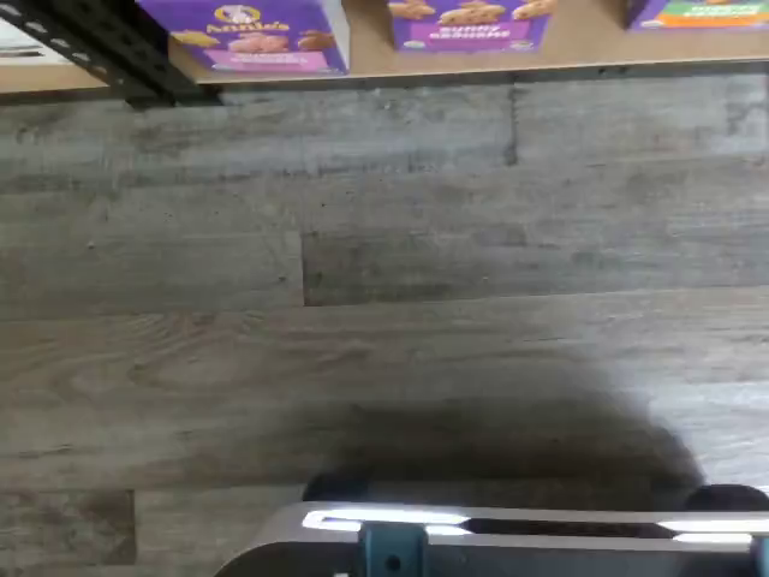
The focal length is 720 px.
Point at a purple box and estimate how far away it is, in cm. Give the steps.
Location: (425, 24)
Edges: (393, 26), (546, 26)
Apparent size = 546 − 393 = 153 px
Physical size ≈ 13.6 cm
Distance from the camera = focal length × physical size ÷ apparent size = 720 × 13.6 ÷ 153 = 64.0 cm
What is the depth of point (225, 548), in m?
0.807
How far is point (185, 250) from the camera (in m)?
0.813
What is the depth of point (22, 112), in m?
0.828
